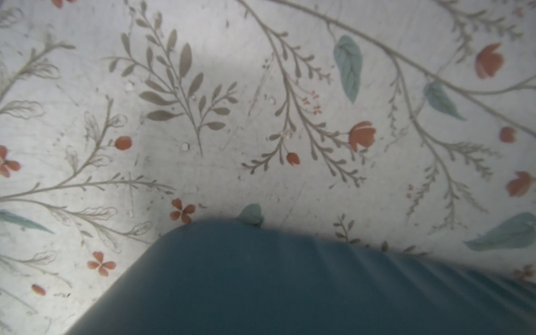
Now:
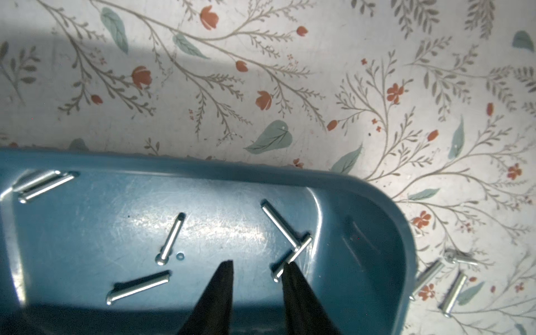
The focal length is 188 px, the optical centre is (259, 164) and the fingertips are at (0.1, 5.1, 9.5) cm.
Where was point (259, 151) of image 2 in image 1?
[482, 248]
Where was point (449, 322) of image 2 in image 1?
out of view
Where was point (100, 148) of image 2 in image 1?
[277, 219]
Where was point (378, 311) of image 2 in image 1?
out of view
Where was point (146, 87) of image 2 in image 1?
[362, 150]
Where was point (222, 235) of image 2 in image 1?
out of view
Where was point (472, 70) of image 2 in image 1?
out of view
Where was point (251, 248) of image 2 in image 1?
out of view
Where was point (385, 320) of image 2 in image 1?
out of view
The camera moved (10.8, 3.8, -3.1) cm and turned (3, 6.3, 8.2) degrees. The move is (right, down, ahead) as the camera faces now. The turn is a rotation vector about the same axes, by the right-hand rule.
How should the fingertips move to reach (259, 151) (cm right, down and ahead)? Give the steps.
Match in image 1: (482, 248)
Lens distortion: small
Corrected for the turn = (482, 248) rotated by (-3, -6.3, -8.2) degrees = (450, 221)
Parallax in x = 450 - 259 = 191 px
Pixels from centre = 450 - 259 = 191 px
Depth = (focal length * move right - pixels from centre * move ahead) / parallax = (188 * 10.8 - 191 * (-3.1)) / 191 = (2030.4 - (-592.1)) / 191 = 2622.5 / 191 = 13.7 cm
Right of the camera: about -0.1 cm
Down from the camera: about -0.8 cm
From the fingertips = (right, down, depth) - fingertips = (-0.1, -0.8, 13.7) - (0.1, 5.1, 9.5) = (-0.2, -5.9, 4.2) cm
If I closed now, would that point be between the fingertips? no
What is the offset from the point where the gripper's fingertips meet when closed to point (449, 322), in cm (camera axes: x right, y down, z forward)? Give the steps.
Match in image 1: out of view, so can't triangulate
Depth: about 19.6 cm
Right of the camera: about 19.9 cm
Down from the camera: about 15.5 cm
From the fingertips = (right, down, depth) - fingertips = (19.9, 15.5, 19.6) - (0.1, 5.1, 9.5) = (19.8, 10.4, 10.1) cm
If I closed now, would that point be between the fingertips? no
